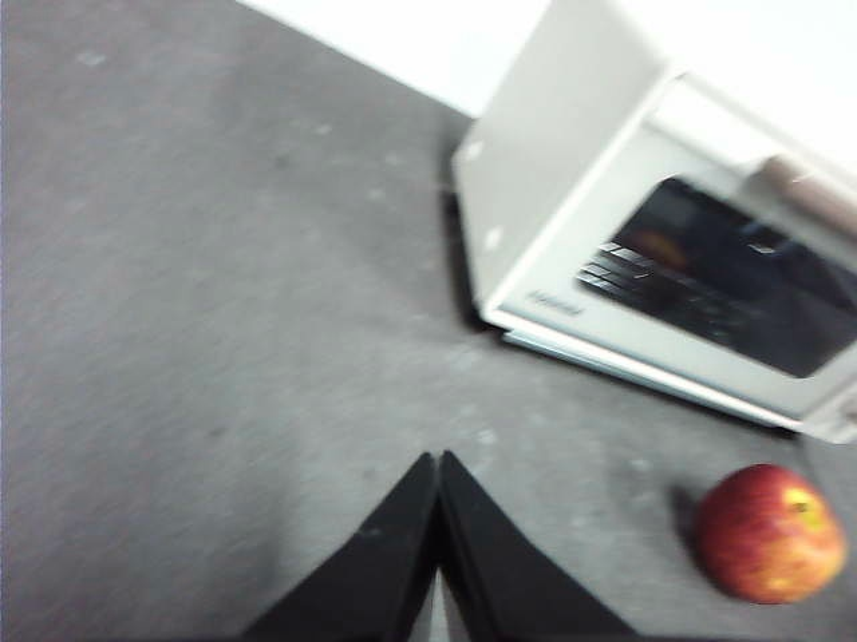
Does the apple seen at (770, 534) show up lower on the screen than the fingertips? yes
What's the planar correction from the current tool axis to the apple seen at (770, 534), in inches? 7.2 inches to the right and 6.2 inches down
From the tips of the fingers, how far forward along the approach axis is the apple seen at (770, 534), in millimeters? roughly 171 millimeters
